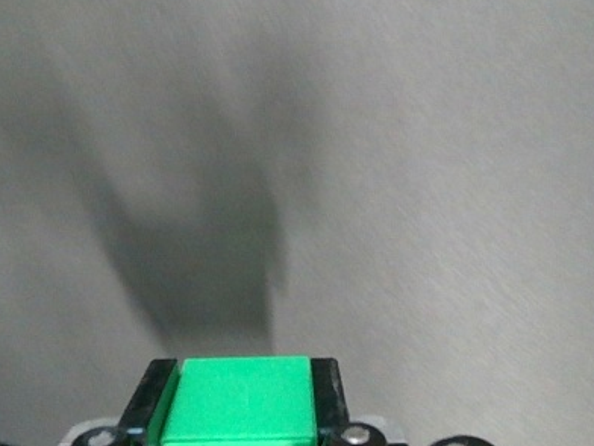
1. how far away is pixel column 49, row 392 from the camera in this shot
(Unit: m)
0.205
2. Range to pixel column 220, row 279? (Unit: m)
0.190
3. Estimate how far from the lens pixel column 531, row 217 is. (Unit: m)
0.184
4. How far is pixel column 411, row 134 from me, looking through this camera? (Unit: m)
0.173
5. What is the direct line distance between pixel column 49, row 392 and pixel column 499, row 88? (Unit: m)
0.178
